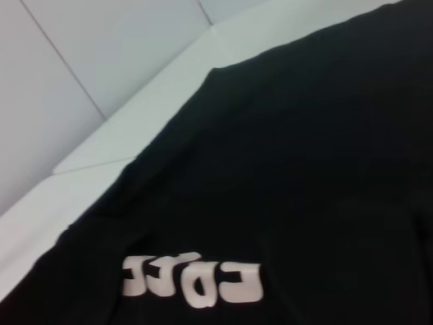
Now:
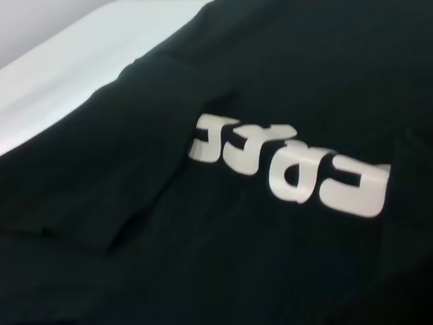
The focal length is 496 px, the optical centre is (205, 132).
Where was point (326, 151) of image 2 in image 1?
[218, 262]
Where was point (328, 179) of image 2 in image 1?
[222, 282]
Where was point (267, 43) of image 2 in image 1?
[175, 188]
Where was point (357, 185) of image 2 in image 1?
[241, 280]
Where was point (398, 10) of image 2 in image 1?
[264, 144]
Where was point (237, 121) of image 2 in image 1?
[153, 257]
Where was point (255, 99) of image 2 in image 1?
[168, 235]
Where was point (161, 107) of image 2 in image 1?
[94, 259]
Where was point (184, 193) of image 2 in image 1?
out of view
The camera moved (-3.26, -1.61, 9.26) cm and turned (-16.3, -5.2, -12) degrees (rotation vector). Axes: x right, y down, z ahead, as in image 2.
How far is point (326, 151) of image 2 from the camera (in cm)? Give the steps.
Match in image 1: (218, 262)
Lens distortion: small
Without the rotation = (218, 262) rotated by (16.3, 5.2, 12) degrees = (250, 124)
Shift in x = 250 - 326 = -76 px
Pixels from centre = 250 - 205 = 45 px
Depth = (focal length * move right - pixels from centre * move ahead) / shift = (496 * (-3.26) - 45 * 9.26) / (-76) = (-1616.96 - 416.7) / (-76) = -2033.66 / (-76) = 26.8 cm
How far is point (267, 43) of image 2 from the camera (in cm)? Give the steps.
Match in image 1: (175, 188)
Lens distortion: small
Without the rotation = (175, 188) rotated by (16.3, 5.2, 12) degrees = (224, 44)
Shift in x = 224 - 267 = -43 px
Pixels from centre = 224 - 205 = 19 px
Depth = (focal length * move right - pixels from centre * move ahead) / shift = (496 * (-3.26) - 19 * 9.26) / (-43) = (-1616.96 - 175.94) / (-43) = -1792.9 / (-43) = 41.7 cm
